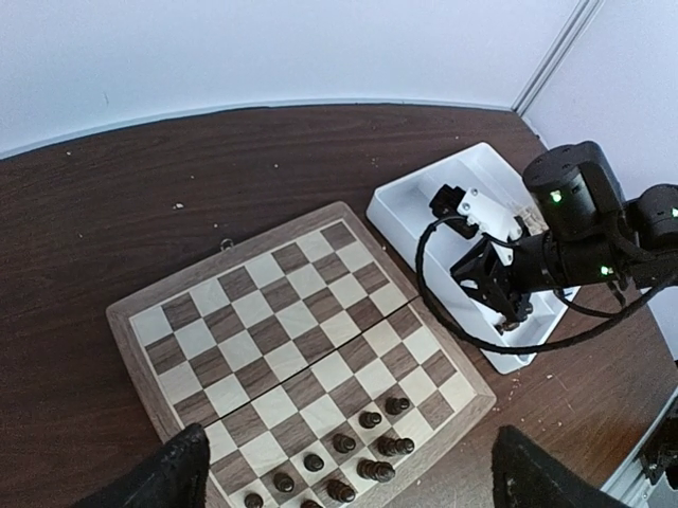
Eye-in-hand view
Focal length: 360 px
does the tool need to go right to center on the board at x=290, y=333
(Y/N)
N.
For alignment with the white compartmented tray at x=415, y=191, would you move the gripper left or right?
Right.
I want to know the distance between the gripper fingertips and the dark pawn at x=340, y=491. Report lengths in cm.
20.6 cm.
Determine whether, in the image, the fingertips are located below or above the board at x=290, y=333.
Below.
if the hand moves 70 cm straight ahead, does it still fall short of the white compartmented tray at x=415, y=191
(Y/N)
N.
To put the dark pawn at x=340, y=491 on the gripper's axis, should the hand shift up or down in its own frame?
Down.
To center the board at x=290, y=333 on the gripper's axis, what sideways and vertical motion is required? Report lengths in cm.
Left: 5.6 cm / down: 10.4 cm.
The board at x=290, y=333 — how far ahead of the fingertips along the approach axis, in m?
0.203 m.
